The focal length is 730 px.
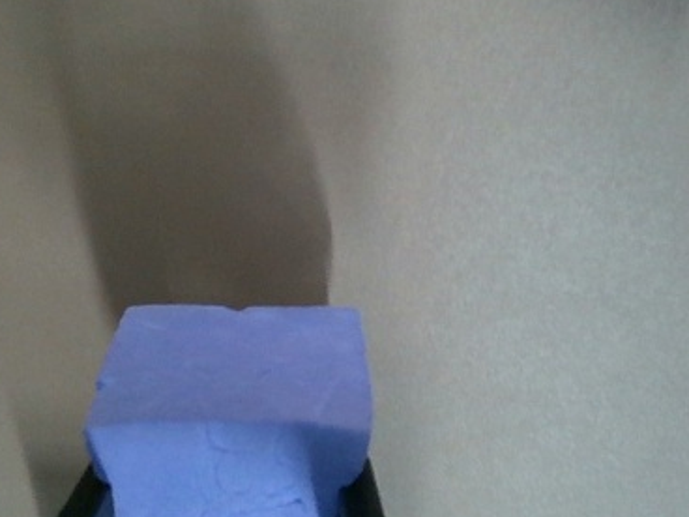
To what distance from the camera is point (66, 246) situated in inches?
8.44

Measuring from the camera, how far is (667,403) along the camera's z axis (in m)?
0.228

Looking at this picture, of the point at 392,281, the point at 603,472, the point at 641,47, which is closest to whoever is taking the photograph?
the point at 641,47

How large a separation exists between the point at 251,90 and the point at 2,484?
16.7 cm

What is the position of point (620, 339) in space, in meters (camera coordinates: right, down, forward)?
(0.080, 0.024, 0.221)

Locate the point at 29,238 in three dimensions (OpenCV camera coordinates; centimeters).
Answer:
(-9.7, -0.6, 21.4)

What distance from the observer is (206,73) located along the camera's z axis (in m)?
0.195

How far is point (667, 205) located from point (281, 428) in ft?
0.427

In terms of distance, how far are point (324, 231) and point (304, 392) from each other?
7.5cm

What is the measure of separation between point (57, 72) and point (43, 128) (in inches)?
0.67

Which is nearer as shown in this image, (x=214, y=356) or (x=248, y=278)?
(x=214, y=356)

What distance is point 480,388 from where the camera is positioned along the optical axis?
22.8 centimetres

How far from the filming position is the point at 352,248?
0.697 feet

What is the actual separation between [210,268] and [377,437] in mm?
77

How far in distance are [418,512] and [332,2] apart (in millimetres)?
164

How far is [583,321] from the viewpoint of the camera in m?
0.219

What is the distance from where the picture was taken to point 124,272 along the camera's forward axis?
0.217m

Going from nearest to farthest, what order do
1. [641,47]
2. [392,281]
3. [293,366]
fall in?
[293,366] < [641,47] < [392,281]

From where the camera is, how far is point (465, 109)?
7.77 inches

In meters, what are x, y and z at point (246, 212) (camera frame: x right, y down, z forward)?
(-0.029, -0.013, 0.209)

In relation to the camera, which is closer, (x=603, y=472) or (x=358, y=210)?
(x=358, y=210)

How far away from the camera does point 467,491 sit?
0.243 metres

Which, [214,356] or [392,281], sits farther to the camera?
[392,281]
